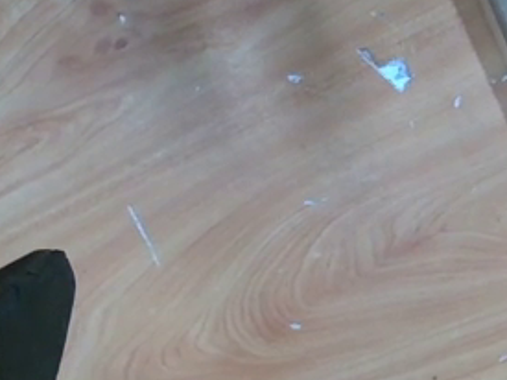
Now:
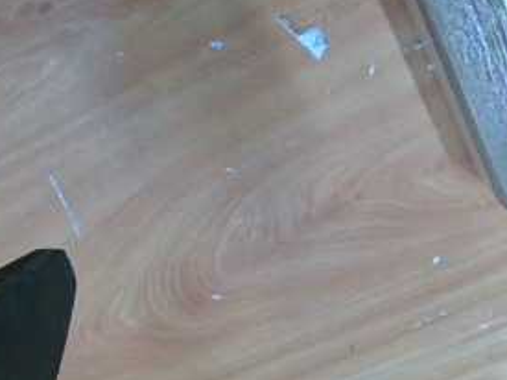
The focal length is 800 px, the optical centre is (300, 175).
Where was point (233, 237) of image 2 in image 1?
[312, 268]
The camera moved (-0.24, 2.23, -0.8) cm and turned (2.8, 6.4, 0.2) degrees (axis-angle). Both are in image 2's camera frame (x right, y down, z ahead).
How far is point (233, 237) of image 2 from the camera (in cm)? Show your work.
Match in image 1: (312, 268)
Lens distortion: small
With the camera's turn undone = (312, 268) rotated by (-2.8, -6.4, -0.2) degrees = (223, 309)
Disparity in y = 309 − 237 = 72 px
Pixels from centre = 309 − 175 = 134 px
Depth = (focal length × move down − pixels from centre × move ahead) / disparity = (800 × 2.23 − 134 × (-0.8)) / 72 = (1784 − (-107.2)) / 72 = 1891.2 / 72 = 26.3 cm
